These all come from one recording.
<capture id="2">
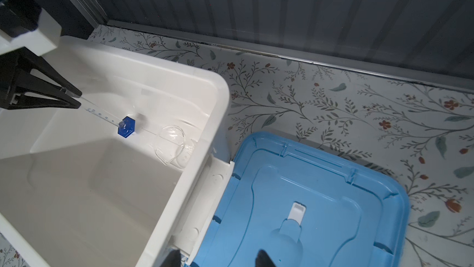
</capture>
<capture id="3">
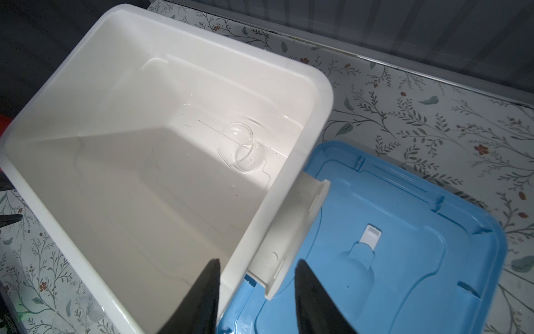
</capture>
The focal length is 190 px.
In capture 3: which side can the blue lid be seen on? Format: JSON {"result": "right"}
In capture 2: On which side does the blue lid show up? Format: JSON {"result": "right"}
